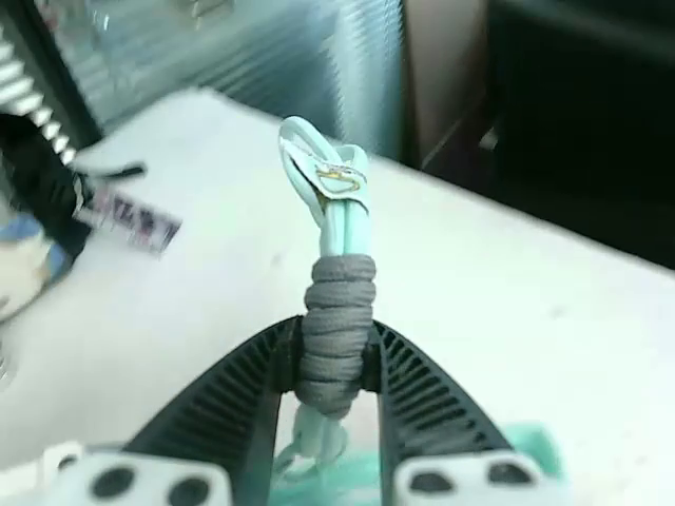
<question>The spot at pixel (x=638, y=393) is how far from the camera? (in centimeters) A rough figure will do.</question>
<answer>39 cm.</answer>
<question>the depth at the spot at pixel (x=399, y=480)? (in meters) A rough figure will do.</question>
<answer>0.08 m.</answer>
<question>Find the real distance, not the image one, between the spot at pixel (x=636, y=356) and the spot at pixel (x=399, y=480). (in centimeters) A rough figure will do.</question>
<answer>42 cm.</answer>
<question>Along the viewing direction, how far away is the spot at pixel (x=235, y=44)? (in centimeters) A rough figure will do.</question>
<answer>91 cm.</answer>
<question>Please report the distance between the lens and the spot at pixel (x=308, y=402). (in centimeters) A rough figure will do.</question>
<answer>13 cm.</answer>
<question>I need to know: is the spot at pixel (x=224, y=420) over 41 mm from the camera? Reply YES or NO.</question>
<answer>YES.</answer>
